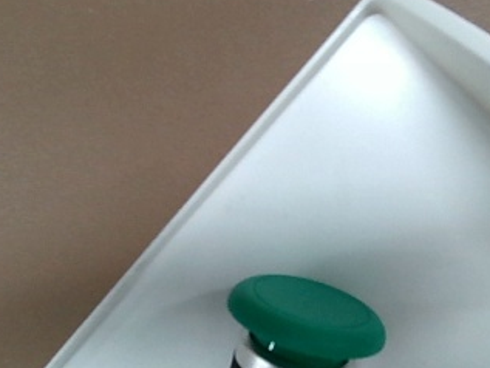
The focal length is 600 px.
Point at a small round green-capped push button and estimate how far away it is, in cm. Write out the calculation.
Pixel: (308, 327)
Edges: (229, 307), (382, 345)
Size in the image = sqrt((382 - 229)^2 + (345 - 307)^2) = 158 px
True size: about 3.9 cm
Depth = focal length * true size / size in the image = 600 * 3.9 / 158 = 14.8 cm
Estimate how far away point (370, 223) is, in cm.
17.0
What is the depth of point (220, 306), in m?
0.183
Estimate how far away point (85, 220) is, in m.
0.250
